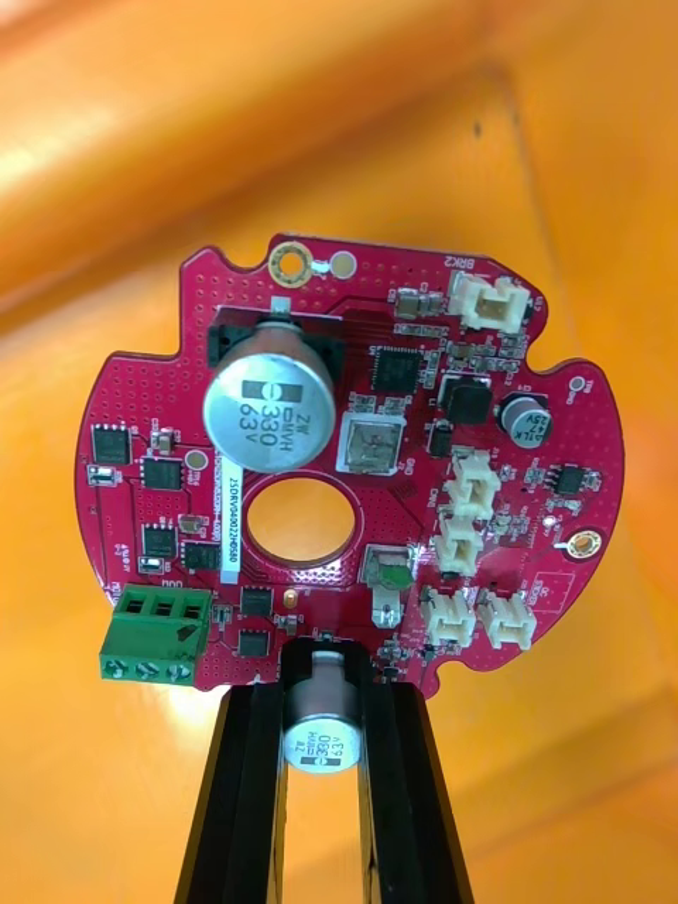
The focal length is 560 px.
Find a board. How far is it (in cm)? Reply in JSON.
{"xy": [353, 480], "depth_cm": 11.1}
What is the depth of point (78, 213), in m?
0.12
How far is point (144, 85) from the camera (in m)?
0.11
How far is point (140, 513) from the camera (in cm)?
11.2
